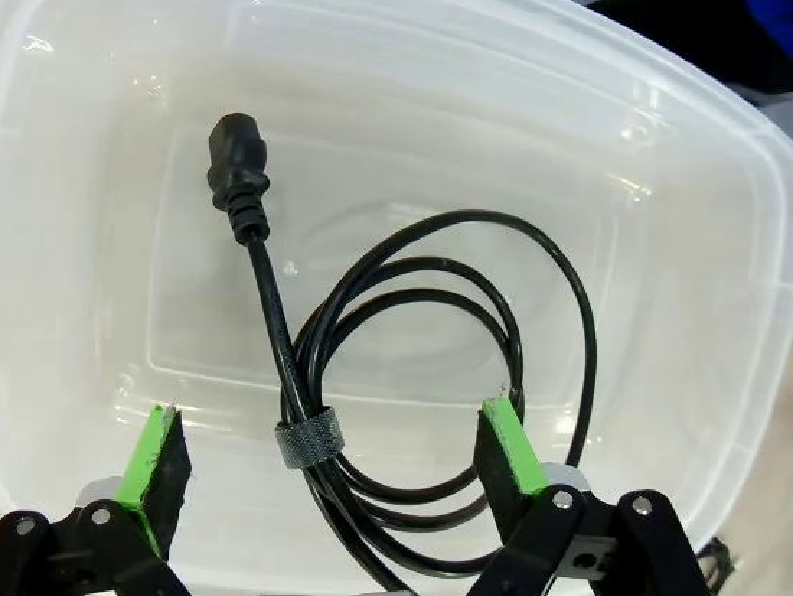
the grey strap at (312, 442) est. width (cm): 1.7
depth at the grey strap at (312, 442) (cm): 14.2
